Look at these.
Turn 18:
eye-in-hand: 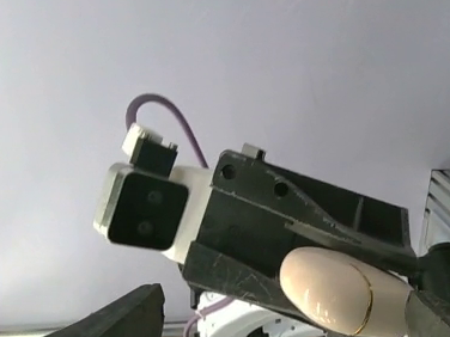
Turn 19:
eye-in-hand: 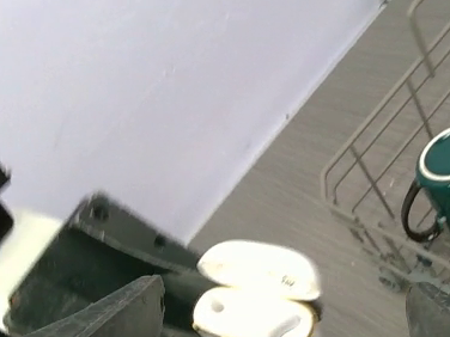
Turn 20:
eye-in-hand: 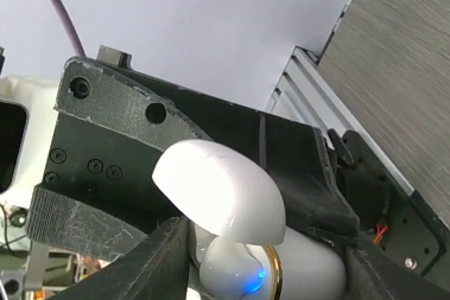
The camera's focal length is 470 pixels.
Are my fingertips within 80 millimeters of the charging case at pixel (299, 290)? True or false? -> True.
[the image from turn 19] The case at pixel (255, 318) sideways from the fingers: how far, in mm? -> Left 11 millimeters.
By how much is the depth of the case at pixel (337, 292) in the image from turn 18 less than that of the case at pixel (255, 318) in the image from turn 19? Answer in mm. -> 25 millimeters.
